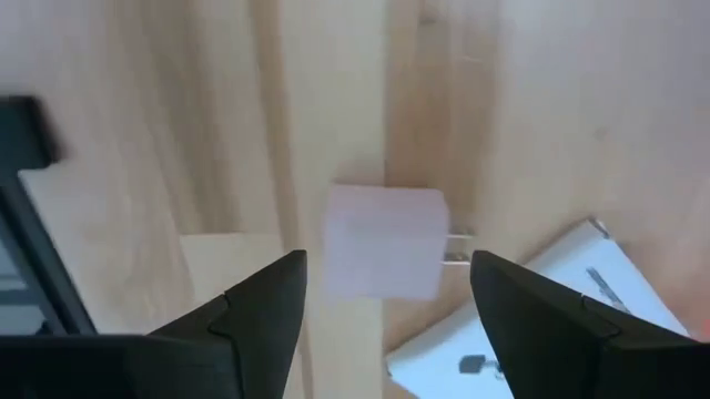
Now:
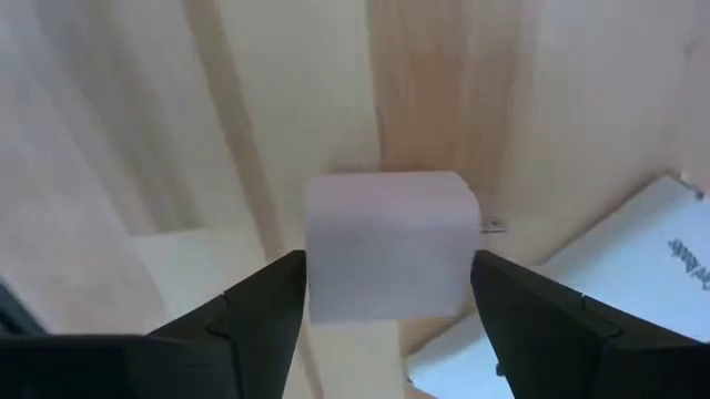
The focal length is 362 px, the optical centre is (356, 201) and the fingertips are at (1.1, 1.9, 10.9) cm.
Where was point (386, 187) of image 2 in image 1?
[388, 202]
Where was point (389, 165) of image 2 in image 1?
[391, 182]
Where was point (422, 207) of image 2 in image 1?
[413, 220]
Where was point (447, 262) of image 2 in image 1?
[425, 266]
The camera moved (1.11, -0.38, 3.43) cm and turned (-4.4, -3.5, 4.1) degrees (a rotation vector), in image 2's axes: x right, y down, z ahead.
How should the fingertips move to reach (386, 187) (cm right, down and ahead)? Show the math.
Match in image 1: (388, 202)
Lens distortion: small
Corrected for the turn = (388, 202) rotated by (4.4, 3.5, -4.1) degrees = (410, 171)
Shift in x = 410 - 386 = 24 px
Pixels from centre = 410 - 356 = 54 px
Depth = (focal length * move right - pixels from centre * move ahead) / shift = (362 * 1.11 - 54 * 3.43) / 24 = (401.82 - 185.22) / 24 = 216.6 / 24 = 9.0 cm
Right of the camera = (x - centre x) * depth / focal length = (386 - 356) * 9.0 / 362 = 0.7 cm
Down from the camera = (y - centre y) * depth / focal length = (187 - 201) * 9.0 / 362 = -0.3 cm
Offset = (right, down, depth) - fingertips = (0.7, -0.3, 9.0) - (1.1, 1.9, 10.9) = (-0.4, -2.2, -1.9) cm
Between the fingers? no
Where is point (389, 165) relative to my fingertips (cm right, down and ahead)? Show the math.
Match in image 1: (391, 182)
Lens distortion: small
Corrected for the turn = (391, 182) rotated by (4.4, 3.5, -4.1) degrees = (411, 150)
Shift in x = 411 - 389 = 22 px
Pixels from centre = 411 - 356 = 55 px
Depth = (focal length * move right - pixels from centre * move ahead) / shift = (362 * 1.11 - 55 * 3.43) / 22 = (401.82 - 188.65) / 22 = 213.17 / 22 = 9.7 cm
Right of the camera = (x - centre x) * depth / focal length = (389 - 356) * 9.7 / 362 = 0.9 cm
Down from the camera = (y - centre y) * depth / focal length = (165 - 201) * 9.7 / 362 = -1.0 cm
Offset = (right, down, depth) - fingertips = (0.9, -1.0, 9.7) - (1.1, 1.9, 10.9) = (-0.2, -2.9, -1.2) cm
Between the fingers? no
